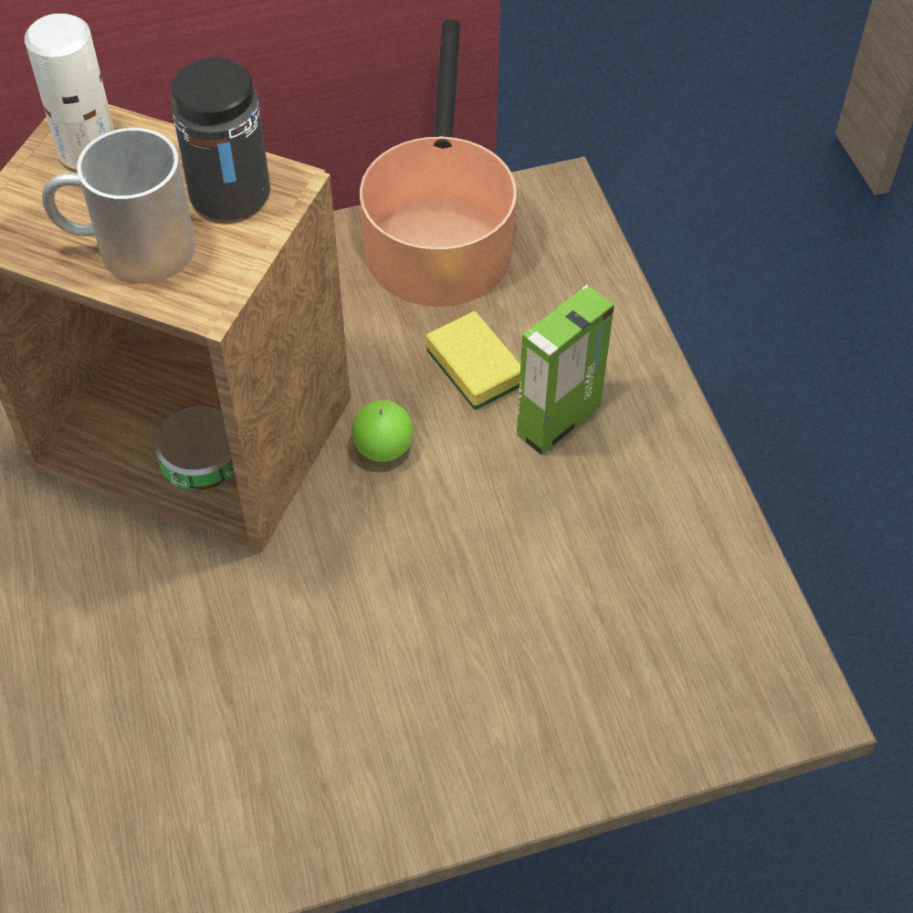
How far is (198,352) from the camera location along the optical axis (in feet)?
5.297

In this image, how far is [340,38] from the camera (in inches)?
79.22

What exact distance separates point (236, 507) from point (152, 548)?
9.2 cm

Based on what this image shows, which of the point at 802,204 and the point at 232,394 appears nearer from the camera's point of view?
the point at 232,394

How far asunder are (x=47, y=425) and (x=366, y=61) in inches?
30.88

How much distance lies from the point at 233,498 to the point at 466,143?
487 millimetres

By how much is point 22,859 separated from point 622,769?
0.531m

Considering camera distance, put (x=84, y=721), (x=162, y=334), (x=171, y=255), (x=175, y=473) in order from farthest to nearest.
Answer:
1. (x=162, y=334)
2. (x=175, y=473)
3. (x=84, y=721)
4. (x=171, y=255)

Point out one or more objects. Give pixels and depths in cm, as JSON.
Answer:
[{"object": "jar", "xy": [220, 138], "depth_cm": 121.4}]

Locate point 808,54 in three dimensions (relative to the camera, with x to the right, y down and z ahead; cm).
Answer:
(73.3, -83.7, 314.9)

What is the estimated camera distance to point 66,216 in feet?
4.263

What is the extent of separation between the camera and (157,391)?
1585 millimetres

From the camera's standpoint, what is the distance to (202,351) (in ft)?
5.300

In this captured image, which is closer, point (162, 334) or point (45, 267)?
point (45, 267)

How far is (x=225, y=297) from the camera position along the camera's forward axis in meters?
1.247

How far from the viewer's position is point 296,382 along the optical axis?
1420 millimetres

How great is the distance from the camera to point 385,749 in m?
1.368

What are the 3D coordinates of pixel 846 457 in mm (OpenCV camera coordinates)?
(661, 2, 2561)
